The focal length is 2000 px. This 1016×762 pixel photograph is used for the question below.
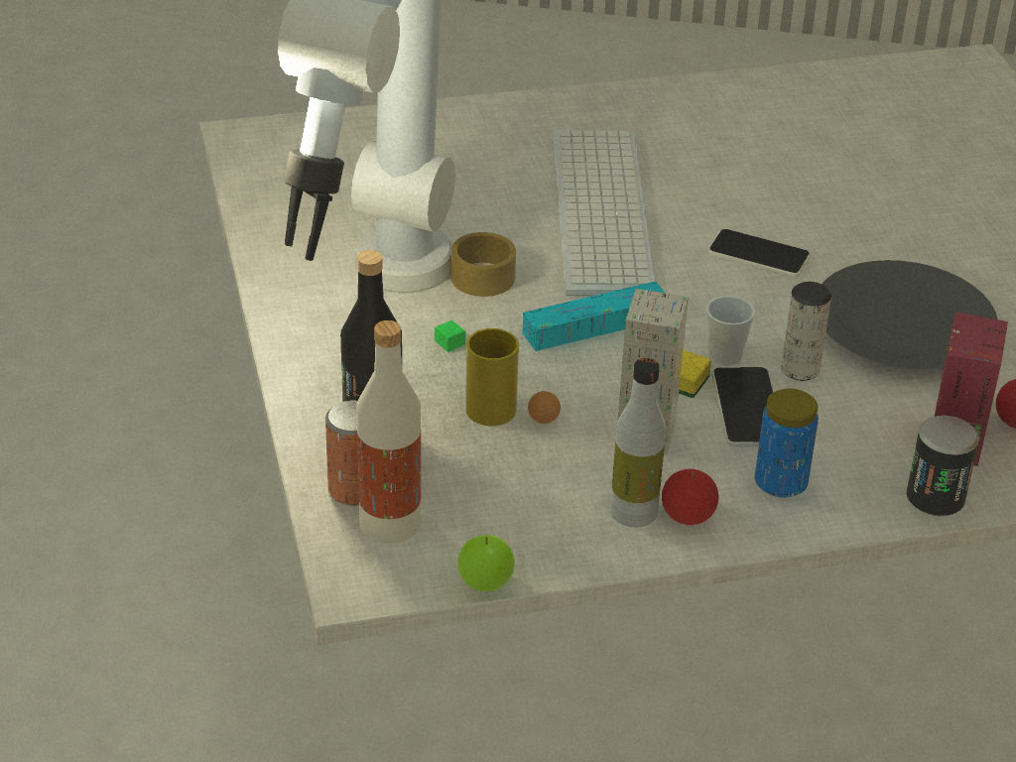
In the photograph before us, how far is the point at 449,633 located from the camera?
11.762 ft

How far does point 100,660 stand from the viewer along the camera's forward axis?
11.520 feet

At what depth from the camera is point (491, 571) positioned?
235.2 centimetres

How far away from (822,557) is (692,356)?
376mm

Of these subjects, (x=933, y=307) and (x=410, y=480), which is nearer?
(x=410, y=480)

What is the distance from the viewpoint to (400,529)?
244.2cm

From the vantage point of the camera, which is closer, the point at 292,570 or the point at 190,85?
the point at 292,570

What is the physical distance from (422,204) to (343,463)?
18.65 inches

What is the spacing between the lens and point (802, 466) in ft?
8.221

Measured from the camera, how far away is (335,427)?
2434 mm

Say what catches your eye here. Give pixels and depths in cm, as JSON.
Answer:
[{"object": "mug", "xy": [491, 376], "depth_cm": 258.3}, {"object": "can", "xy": [942, 465], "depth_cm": 246.4}]

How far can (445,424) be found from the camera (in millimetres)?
2635

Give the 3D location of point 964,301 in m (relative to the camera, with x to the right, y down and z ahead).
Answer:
(0.652, -0.114, 2.859)

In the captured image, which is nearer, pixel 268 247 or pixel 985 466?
pixel 985 466

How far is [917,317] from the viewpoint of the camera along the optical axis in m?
2.843

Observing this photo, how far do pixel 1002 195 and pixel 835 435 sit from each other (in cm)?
67.5

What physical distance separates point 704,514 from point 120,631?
1.472 metres

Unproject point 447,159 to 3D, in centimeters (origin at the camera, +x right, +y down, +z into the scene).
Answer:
(-8.4, -31.0, 280.4)
